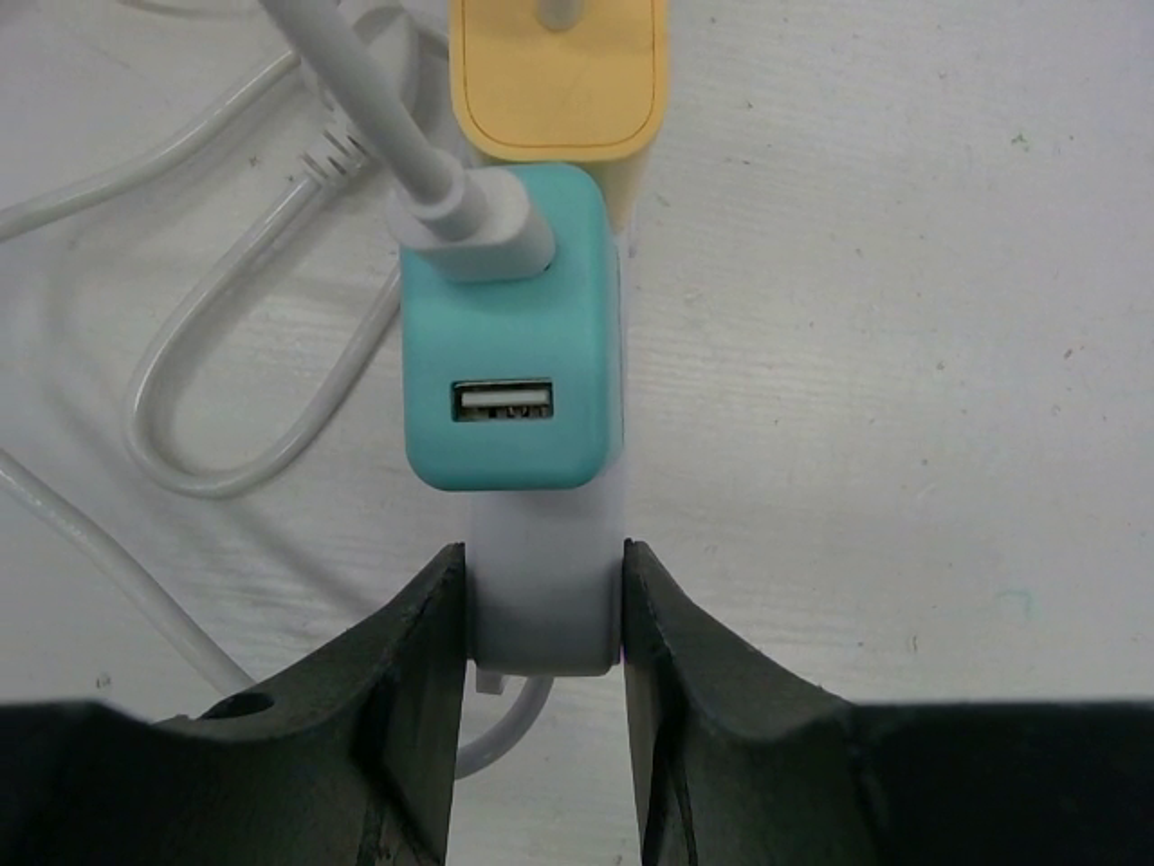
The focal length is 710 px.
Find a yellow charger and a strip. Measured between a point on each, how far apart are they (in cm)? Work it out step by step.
Yellow charger: at (556, 74), depth ≈ 11.4 cm
Strip: at (549, 587), depth ≈ 13.0 cm
Difference in the image plane ≈ 8.7 cm
Depth difference = 13.0 - 11.4 = 1.6 cm
Distance = sqrt(difference in the image plane^2 + depth difference^2) = sqrt(8.7^2 + 1.6^2) = 8.8 cm
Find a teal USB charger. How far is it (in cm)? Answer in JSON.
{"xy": [509, 345], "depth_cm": 10.2}
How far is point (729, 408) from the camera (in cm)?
21.5
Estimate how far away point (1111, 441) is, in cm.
22.7
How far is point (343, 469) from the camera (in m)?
0.20
